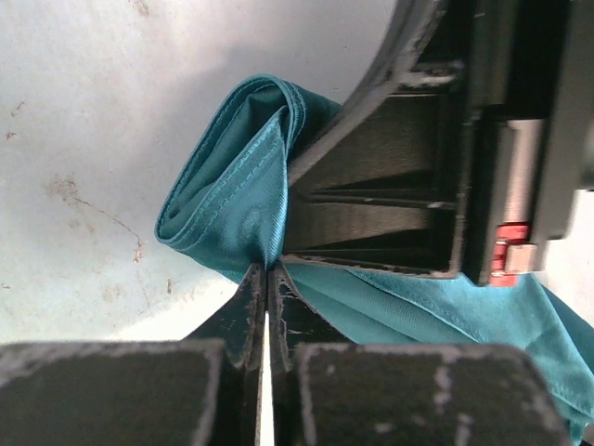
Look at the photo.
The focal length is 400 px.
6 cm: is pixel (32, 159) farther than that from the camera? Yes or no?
yes
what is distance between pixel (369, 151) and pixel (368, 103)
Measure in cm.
About 1.6 cm apart.
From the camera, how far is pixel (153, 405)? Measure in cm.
Somewhere near 3.0 cm.
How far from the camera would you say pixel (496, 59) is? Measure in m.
Somewhere near 0.109 m.
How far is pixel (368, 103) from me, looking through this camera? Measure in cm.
Roughly 12.2 cm from the viewpoint.
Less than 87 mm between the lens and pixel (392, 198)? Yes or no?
no
